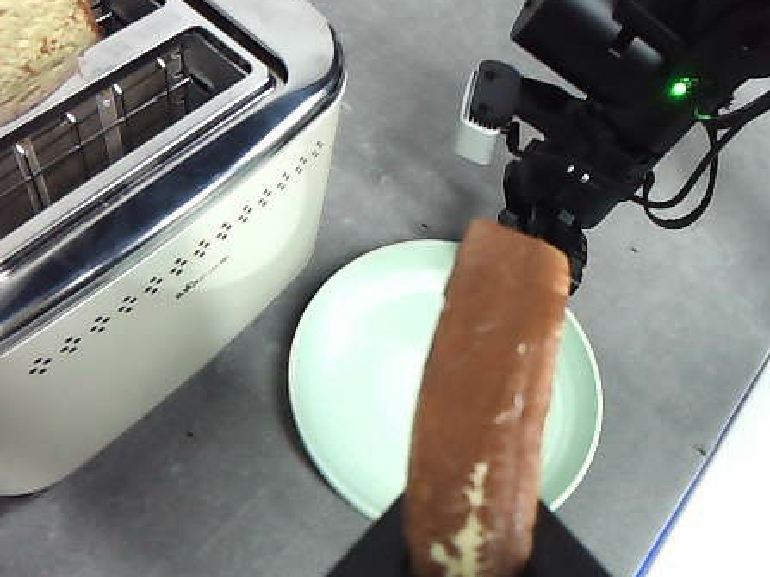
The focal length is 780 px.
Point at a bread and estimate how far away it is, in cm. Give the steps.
Position in the image: (484, 391)
Opposite edges: (411, 459), (539, 477)
Apparent size = sqrt((539 - 411)^2 + (477 - 459)^2) = 129 px
Real size ≈ 1.4 cm
Distance from the camera = focal length * real size / apparent size = 780 * 1.4 / 129 = 8.5 cm
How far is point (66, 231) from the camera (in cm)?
29.6
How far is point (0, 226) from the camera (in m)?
0.33
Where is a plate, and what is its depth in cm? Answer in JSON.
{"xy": [362, 384], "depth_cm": 49.5}
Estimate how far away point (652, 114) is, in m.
0.42
